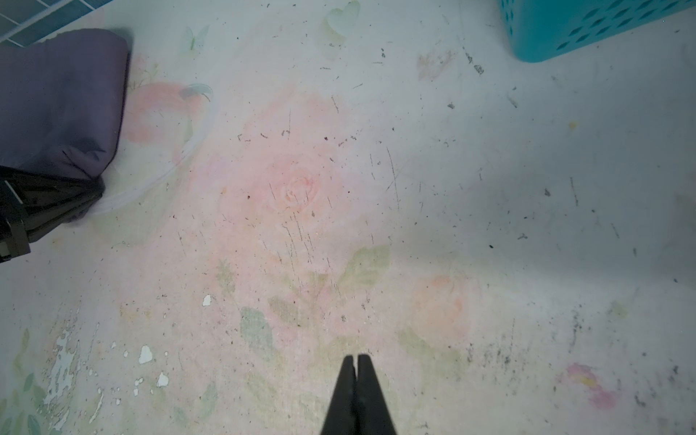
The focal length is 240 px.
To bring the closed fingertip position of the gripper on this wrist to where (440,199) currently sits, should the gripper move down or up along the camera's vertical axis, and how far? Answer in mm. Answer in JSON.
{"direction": "up", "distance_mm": 68}

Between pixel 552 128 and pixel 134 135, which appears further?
pixel 134 135

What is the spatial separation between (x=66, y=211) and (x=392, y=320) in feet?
1.320

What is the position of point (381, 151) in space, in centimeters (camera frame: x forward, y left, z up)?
(20.8, -2.7, 5.8)

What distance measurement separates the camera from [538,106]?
0.576ft

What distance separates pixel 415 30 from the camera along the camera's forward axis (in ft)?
0.692

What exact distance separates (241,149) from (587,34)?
0.283 meters

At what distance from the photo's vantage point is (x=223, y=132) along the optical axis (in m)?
0.266

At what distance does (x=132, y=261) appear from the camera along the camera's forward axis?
0.943 feet

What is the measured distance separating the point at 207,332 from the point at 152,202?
160mm

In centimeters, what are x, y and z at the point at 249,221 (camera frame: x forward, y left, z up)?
(24.2, 9.9, 0.2)

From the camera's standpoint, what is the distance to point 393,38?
21.6 centimetres

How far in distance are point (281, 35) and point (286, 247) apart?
20.8 cm

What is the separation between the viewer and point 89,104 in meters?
0.314

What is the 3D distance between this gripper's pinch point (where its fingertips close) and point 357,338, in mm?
108

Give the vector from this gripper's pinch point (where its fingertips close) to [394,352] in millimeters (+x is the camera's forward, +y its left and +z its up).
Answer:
(92, -33, -41)

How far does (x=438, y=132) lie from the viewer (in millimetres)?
195

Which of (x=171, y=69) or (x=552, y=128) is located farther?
(x=171, y=69)

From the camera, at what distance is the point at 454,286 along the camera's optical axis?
0.179 metres

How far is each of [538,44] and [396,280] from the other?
173 mm

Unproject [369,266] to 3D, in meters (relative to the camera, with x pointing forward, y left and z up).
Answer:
(0.200, -0.016, -0.033)

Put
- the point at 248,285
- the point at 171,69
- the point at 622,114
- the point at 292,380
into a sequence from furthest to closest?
the point at 171,69 > the point at 248,285 > the point at 292,380 > the point at 622,114

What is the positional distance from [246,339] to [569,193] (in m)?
0.280

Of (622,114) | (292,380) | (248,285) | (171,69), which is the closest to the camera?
(622,114)

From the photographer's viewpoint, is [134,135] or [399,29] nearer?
[399,29]

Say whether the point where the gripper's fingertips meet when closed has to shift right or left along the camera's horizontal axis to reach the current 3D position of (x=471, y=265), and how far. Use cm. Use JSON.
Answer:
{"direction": "right", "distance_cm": 8.7}

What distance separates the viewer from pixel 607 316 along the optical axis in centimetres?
15.1
